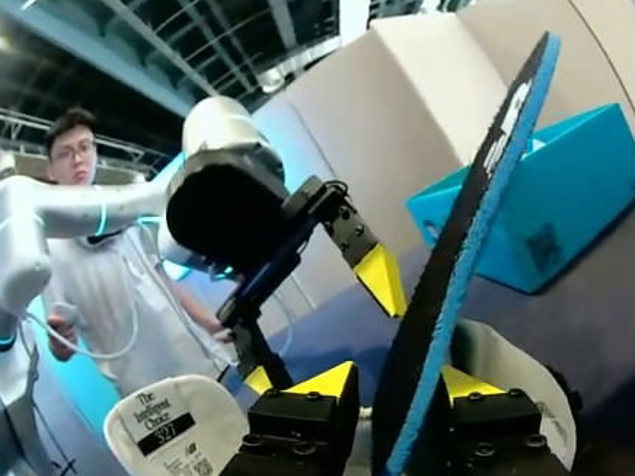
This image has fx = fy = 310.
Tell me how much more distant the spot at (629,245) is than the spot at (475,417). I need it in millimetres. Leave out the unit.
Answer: 139
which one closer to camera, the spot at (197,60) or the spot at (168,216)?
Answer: spot at (168,216)
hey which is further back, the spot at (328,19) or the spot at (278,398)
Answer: spot at (328,19)
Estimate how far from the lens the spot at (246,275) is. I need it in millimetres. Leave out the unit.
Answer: 231
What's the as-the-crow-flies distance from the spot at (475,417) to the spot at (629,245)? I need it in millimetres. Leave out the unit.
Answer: 325
